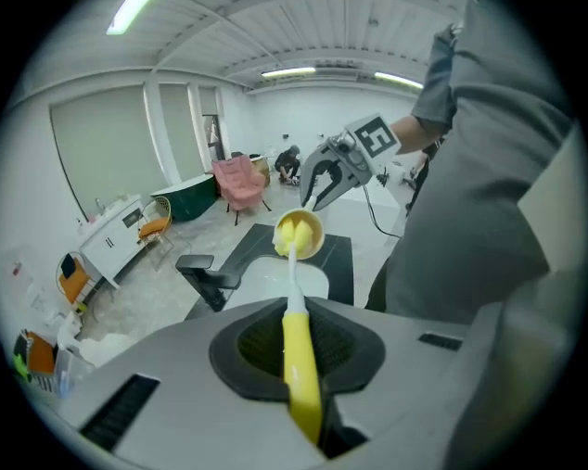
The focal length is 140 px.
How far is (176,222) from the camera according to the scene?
2.035 meters

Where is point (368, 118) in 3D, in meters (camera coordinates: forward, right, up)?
(0.162, 0.117, 0.181)

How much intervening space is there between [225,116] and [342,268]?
4.239 m

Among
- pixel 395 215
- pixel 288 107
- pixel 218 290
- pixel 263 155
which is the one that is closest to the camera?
pixel 218 290

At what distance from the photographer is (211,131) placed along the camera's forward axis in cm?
268.9

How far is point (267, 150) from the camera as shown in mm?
4073

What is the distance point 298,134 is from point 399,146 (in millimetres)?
4742

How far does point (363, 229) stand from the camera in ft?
5.121

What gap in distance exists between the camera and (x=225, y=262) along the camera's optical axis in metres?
0.499

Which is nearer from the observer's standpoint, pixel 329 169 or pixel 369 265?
pixel 329 169

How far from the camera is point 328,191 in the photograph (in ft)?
0.762

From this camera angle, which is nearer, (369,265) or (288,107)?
(369,265)

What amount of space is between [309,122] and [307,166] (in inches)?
184.36

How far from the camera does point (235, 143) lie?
3.257 metres

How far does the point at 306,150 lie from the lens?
4.069 m

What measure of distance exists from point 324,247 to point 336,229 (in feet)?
3.850

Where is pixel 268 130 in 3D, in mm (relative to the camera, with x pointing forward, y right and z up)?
(3854, -829, 3431)

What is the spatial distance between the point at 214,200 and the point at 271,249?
2.573 metres

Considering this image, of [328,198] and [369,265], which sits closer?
[328,198]

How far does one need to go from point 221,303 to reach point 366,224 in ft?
5.193

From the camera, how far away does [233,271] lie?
1.562 feet

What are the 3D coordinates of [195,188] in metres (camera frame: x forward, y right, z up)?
(1.951, -1.636, 0.760)

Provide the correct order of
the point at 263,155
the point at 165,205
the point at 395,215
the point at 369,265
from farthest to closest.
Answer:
the point at 263,155
the point at 165,205
the point at 369,265
the point at 395,215
